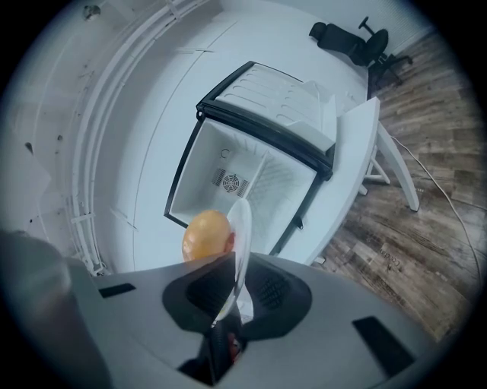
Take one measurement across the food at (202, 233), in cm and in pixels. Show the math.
Real size ≈ 6.3 cm
Edge pixels: (183, 238), (231, 228)
Size in the image = √((231 - 183)² + (238 - 228)²) = 49 px
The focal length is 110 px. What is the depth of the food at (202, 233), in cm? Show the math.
Depth = focal length × real size / size in the image = 110 × 6.3 / 49 = 14.1 cm
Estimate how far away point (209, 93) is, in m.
0.29
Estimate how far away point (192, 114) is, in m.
0.95
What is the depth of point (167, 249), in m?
1.26
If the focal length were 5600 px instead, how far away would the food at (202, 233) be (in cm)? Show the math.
Depth = focal length × real size / size in the image = 5600 × 6.3 / 49 = 720.0 cm
